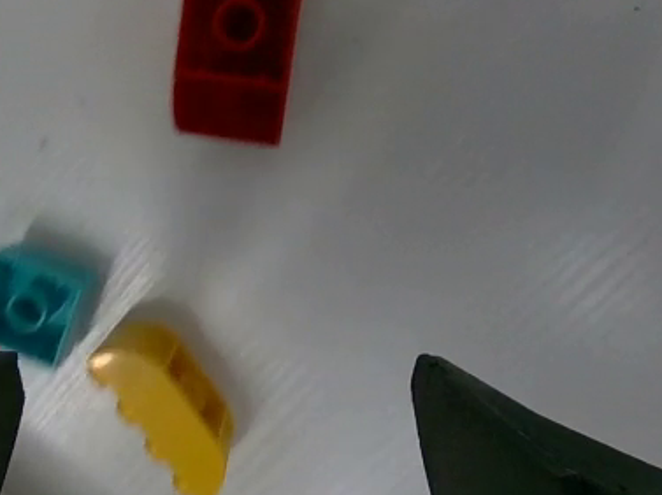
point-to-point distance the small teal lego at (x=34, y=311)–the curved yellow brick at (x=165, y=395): 2.1 inches.
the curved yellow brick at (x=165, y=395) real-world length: 2.4 inches.
